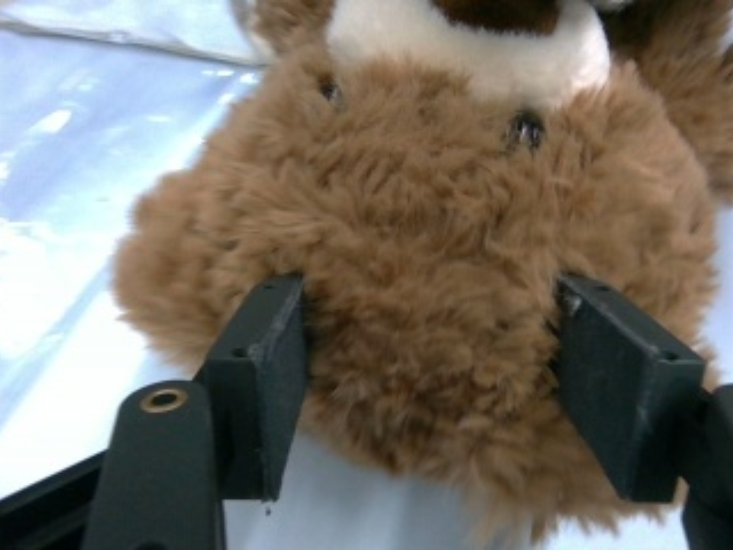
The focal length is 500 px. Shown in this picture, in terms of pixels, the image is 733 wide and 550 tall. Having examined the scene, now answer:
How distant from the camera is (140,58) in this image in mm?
301

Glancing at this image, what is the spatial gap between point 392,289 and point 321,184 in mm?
27

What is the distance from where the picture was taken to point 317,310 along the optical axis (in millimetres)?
94

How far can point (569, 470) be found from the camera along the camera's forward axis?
0.091 meters

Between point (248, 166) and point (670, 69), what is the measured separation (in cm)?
12.1

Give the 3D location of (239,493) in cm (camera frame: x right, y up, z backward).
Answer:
(-1.8, -3.1, -7.2)

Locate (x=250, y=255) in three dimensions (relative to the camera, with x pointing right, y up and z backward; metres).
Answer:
(-0.022, 0.004, -0.098)

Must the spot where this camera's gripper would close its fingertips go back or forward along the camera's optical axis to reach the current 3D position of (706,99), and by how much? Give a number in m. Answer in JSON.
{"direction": "forward", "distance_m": 0.021}

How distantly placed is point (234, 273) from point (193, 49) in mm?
249

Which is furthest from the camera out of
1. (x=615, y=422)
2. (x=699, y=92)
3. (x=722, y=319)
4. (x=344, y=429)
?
(x=722, y=319)

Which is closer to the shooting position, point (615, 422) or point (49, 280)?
point (615, 422)

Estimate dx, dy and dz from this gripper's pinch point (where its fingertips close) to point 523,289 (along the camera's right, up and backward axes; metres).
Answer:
(0.015, 0.005, 0.024)

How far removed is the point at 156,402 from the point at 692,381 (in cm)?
7.0

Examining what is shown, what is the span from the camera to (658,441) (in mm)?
68

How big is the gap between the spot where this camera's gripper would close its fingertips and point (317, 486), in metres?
0.083

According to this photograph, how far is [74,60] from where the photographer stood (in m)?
0.304

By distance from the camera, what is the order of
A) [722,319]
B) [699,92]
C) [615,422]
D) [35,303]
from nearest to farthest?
[615,422] < [699,92] < [722,319] < [35,303]

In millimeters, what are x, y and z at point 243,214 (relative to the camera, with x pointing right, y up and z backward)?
(-24, 12, -101)

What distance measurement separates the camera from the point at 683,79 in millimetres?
136

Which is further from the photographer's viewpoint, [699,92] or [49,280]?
[49,280]

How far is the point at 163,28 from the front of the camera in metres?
0.305

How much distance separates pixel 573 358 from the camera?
0.084 m

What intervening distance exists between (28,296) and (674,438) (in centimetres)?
23.4

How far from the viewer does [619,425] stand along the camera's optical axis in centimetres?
7.2

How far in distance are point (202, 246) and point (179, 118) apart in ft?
0.645

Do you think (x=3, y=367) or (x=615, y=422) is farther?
(x=3, y=367)

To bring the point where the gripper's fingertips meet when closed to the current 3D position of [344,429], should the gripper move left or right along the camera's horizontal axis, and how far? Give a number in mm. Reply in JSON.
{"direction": "left", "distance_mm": 18}
